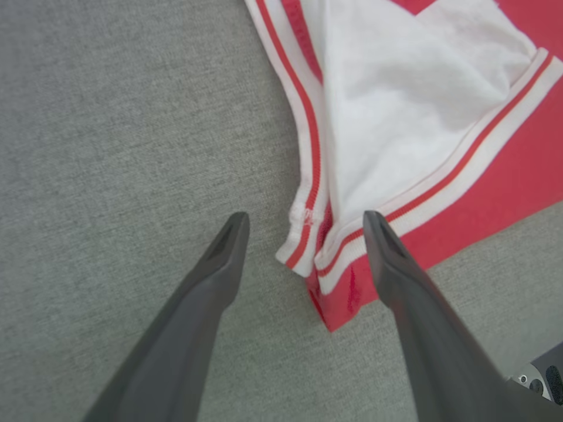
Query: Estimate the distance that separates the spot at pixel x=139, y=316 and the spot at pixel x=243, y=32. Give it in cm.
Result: 13.1 centimeters
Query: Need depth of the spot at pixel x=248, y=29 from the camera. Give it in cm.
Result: 12.5 centimeters
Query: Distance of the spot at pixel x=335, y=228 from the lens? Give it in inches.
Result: 4.9 inches
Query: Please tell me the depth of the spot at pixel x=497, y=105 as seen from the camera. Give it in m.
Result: 0.127 meters
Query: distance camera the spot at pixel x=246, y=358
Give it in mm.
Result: 130 millimeters
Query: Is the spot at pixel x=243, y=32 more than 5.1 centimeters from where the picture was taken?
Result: yes
